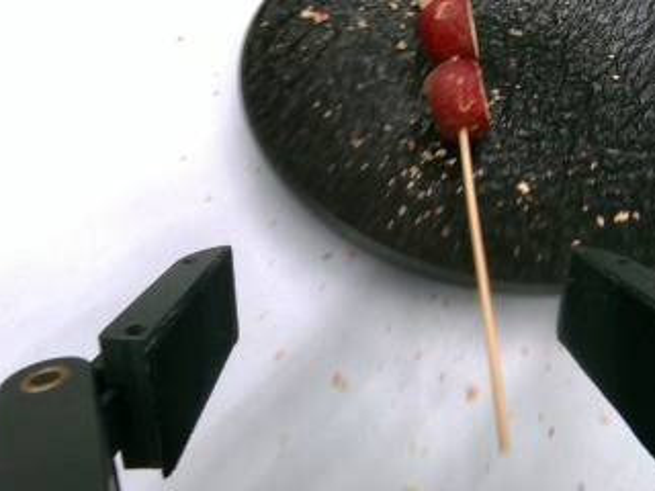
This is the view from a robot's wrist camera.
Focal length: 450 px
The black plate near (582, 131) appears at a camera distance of 7.2 inches.
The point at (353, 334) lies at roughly 6.0 inches from the camera.
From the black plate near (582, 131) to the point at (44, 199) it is 8.7 inches.
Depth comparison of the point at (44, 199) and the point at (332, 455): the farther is the point at (44, 199).
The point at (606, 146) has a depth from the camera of 7.0 inches.
